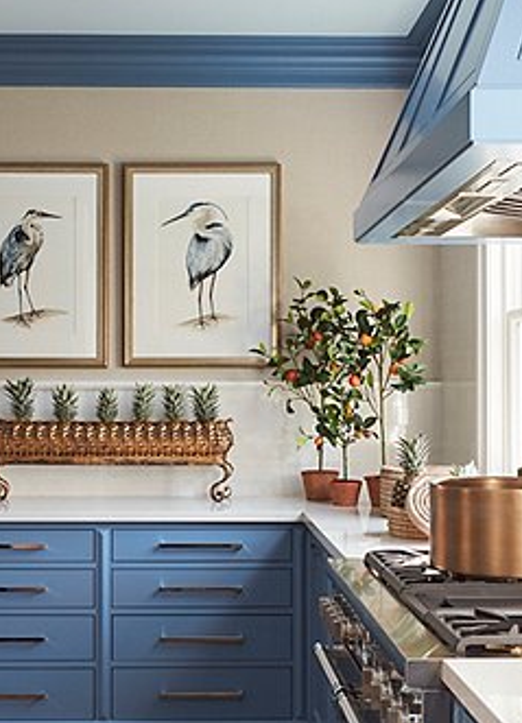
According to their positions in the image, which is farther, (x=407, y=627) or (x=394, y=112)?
(x=394, y=112)

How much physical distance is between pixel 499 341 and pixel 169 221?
1472 millimetres

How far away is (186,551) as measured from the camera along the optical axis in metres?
4.60

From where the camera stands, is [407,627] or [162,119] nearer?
[407,627]

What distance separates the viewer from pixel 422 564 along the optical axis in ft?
10.4

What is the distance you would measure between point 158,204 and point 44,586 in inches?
63.5

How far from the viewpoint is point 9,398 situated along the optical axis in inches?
205

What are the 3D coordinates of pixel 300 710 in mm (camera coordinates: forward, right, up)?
(4592, 140, -1249)

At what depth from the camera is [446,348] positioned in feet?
17.1

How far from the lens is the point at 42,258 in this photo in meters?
5.20

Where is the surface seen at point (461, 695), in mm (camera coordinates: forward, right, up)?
(2024, 315, -525)

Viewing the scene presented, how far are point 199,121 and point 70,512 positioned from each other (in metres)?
1.69

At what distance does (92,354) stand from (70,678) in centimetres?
131

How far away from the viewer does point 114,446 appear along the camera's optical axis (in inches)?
200

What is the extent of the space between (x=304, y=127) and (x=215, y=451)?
1.37 metres

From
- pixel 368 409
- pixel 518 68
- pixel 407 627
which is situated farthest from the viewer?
pixel 368 409

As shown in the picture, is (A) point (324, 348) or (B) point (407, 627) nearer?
(B) point (407, 627)

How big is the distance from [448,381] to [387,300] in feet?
1.37

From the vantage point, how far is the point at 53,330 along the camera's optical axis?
5.19 meters

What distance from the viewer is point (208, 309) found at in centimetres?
523

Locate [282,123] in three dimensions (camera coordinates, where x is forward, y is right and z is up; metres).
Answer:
(5.26, 0.09, 0.97)

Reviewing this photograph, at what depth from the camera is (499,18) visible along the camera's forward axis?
2.06 meters

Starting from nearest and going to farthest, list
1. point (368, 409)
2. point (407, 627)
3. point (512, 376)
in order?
point (407, 627) → point (512, 376) → point (368, 409)
